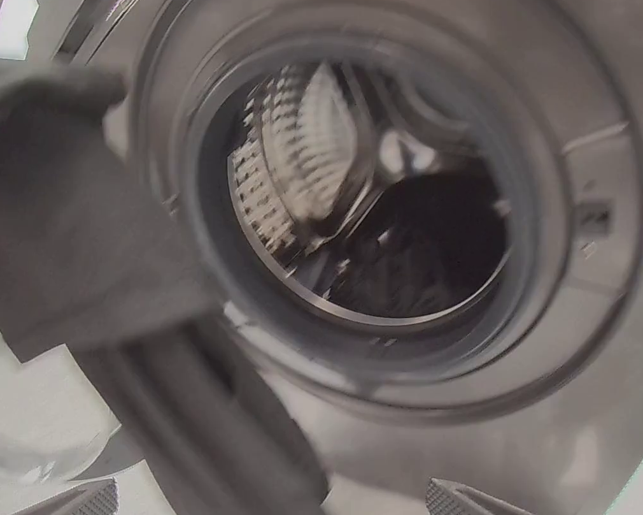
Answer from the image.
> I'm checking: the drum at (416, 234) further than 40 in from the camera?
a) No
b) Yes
a) No
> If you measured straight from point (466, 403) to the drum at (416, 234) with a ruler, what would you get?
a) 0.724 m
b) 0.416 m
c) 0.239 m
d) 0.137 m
c) 0.239 m
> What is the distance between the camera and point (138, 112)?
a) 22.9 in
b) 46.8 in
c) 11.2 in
c) 11.2 in
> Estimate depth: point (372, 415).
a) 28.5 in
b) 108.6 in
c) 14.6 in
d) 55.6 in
c) 14.6 in
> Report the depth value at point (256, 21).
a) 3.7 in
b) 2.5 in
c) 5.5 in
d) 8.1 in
d) 8.1 in
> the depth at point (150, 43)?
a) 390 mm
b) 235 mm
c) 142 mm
b) 235 mm
